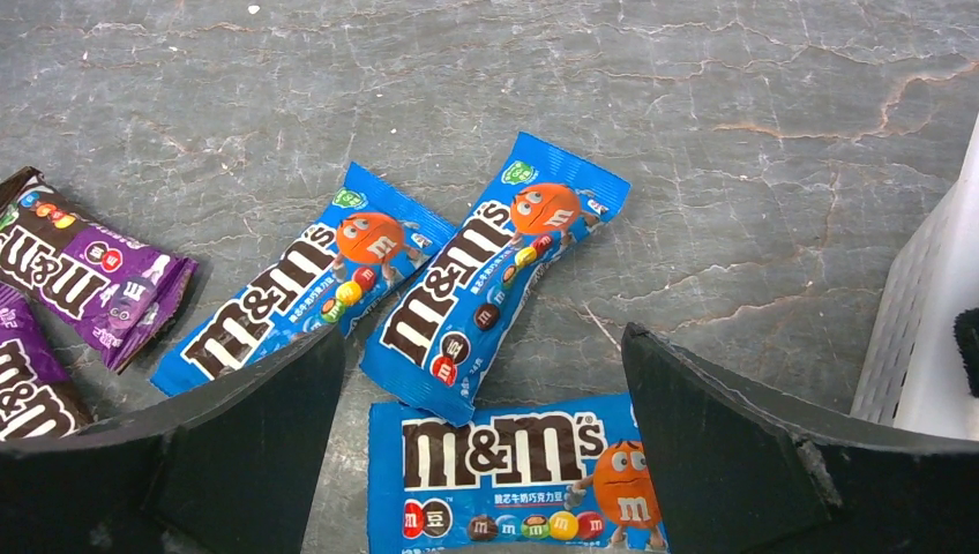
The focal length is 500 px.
Someone sharing the camera's viewpoint is told to glance toward the white basket at (912, 397). With 12 o'clock straight ahead, should they glance nearer 9 o'clock or 3 o'clock? Return JSON.
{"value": "3 o'clock"}

Going by the picture, should the dark purple candy bag at (99, 277) be shifted right or left to make it less off-centre? Return JSON.
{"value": "right"}

